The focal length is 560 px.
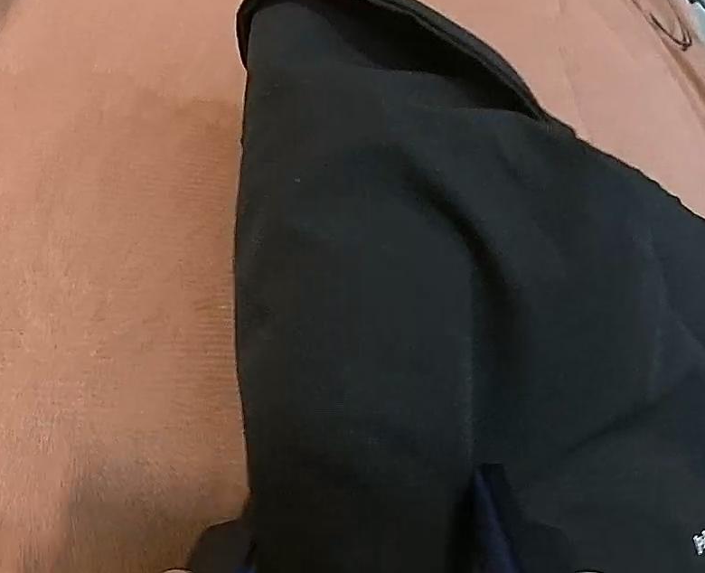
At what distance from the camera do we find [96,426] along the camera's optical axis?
0.108m

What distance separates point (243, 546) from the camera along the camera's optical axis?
86mm

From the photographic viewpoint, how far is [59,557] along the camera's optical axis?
93 millimetres

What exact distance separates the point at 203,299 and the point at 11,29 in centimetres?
10.1

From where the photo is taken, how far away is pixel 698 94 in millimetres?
471

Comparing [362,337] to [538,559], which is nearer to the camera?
[538,559]

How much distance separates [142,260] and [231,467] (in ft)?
0.176

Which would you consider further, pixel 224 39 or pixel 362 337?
pixel 224 39

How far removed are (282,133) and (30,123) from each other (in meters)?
0.067

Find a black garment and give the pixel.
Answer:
(446,267)

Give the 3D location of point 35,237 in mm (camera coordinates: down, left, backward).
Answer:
(-13, 74, -114)

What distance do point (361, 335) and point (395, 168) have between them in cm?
4.3

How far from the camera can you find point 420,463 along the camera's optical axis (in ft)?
0.339

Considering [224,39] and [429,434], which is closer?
[429,434]

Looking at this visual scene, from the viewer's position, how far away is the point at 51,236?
0.380 ft

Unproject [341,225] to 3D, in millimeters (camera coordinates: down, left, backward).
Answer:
(-13, 2, -119)

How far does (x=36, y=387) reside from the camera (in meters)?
0.103

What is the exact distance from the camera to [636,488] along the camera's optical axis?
0.534ft
